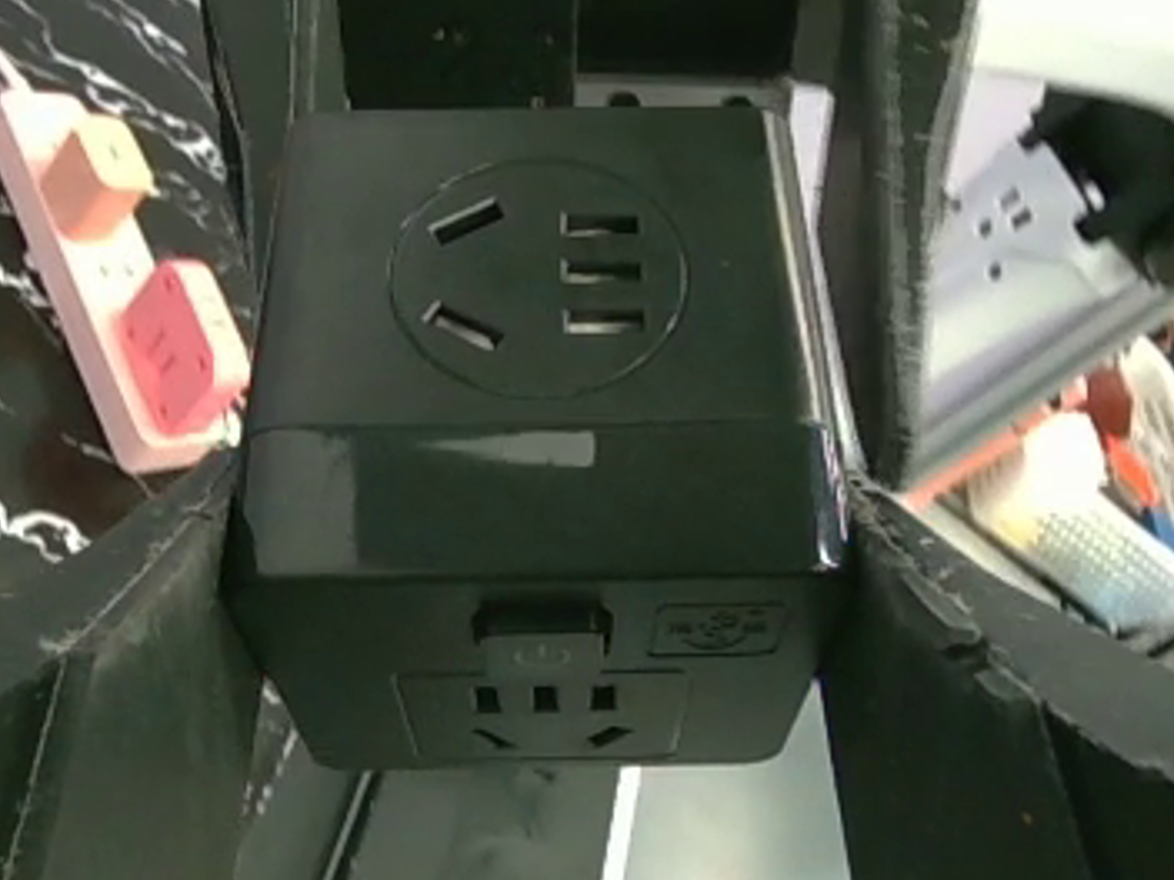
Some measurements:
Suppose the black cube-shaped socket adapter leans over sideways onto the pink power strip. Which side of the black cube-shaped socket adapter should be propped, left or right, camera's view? Left
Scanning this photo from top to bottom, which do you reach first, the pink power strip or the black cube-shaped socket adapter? The pink power strip
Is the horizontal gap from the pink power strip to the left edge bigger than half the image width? No
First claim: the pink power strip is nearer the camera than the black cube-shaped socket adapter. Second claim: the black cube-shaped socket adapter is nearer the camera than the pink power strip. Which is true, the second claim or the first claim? The second claim
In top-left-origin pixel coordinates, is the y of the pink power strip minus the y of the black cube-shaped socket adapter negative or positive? Negative
